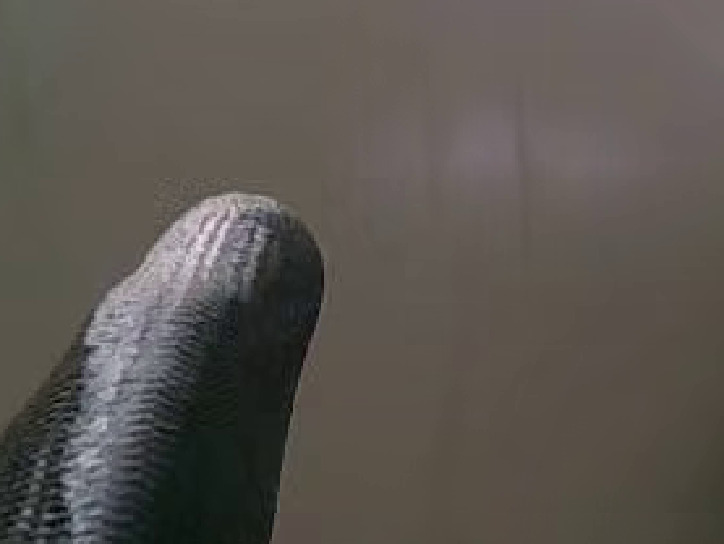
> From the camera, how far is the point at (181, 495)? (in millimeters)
70 millimeters
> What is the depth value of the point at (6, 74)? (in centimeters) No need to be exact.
30 centimeters
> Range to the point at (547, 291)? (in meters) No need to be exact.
0.45 meters
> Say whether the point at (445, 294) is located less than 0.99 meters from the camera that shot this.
Yes
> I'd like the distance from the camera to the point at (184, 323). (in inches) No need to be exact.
3 inches
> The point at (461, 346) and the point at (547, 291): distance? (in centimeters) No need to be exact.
5 centimeters
